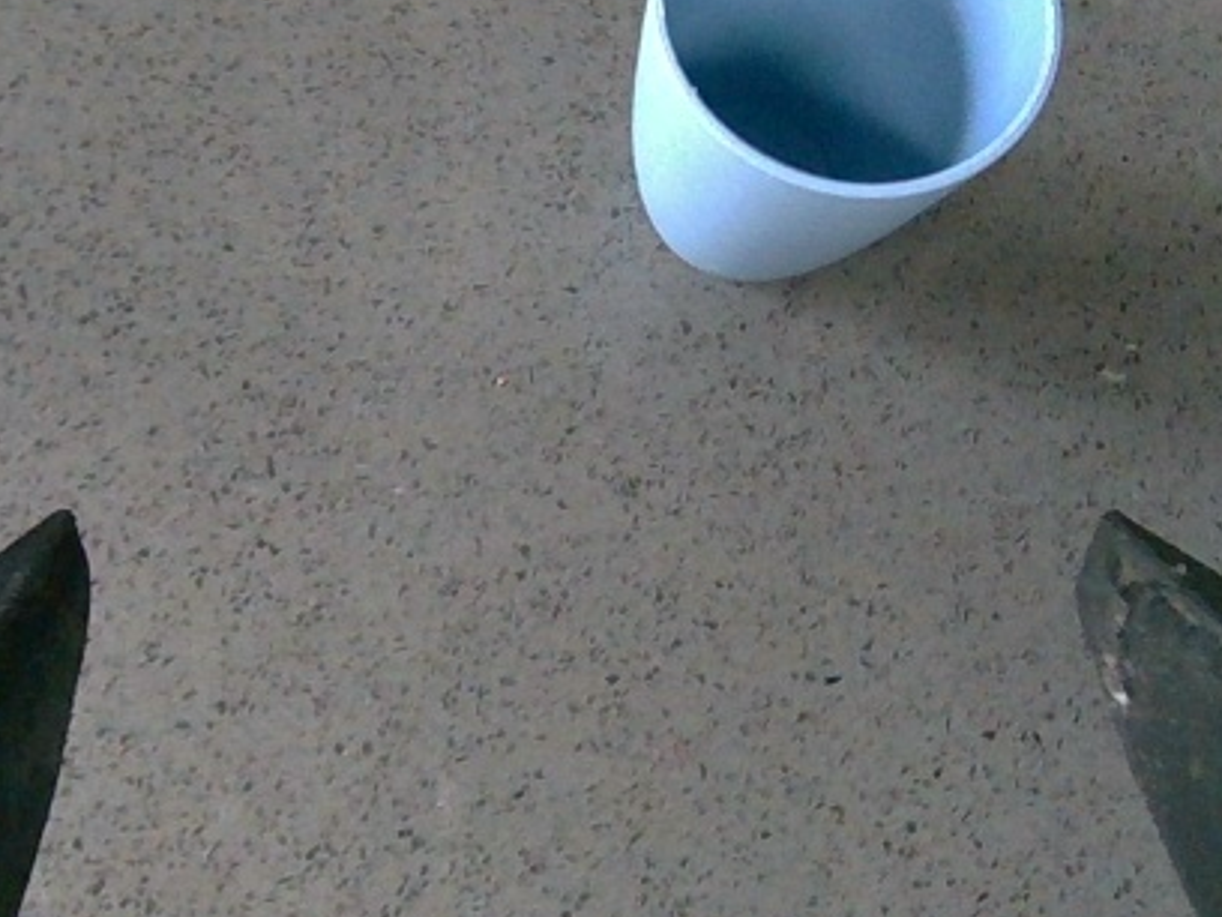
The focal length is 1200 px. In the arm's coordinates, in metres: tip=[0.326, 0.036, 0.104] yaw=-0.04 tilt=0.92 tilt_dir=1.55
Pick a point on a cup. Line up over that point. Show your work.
Cup: at (852, 34)
Spot straight below the gripper: (493, 717)
Offset right in the picture ≈ 0.085 m
Offset up in the picture ≈ 0.154 m
Picture right, in the arm's axes = (cos(yaw), sin(yaw)) = (cos(-0.04), sin(-0.04)) = (0.999, -0.040)
Picture up, in the arm's axes = (-sin(yaw), cos(yaw)) = (0.040, 0.999)
Move = offset right × picture right + offset up × picture up = 0.085 × (0.999, -0.040) + 0.154 × (0.040, 0.999) = (0.091, 0.150) m
Target = tip + move = (0.326, 0.036) + (0.091, 0.150) = (0.417, 0.186) m
Length of the move = √(0.091² + 0.150²) = 0.175 m
Lined up already (within 0.02 m)? 0.175 ≥ 0.02, so no
